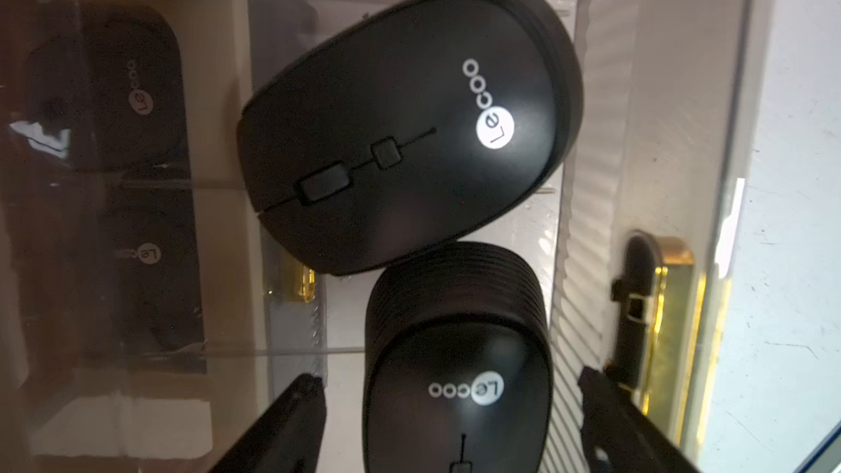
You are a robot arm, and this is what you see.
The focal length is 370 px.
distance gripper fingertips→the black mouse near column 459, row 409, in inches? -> 0.5
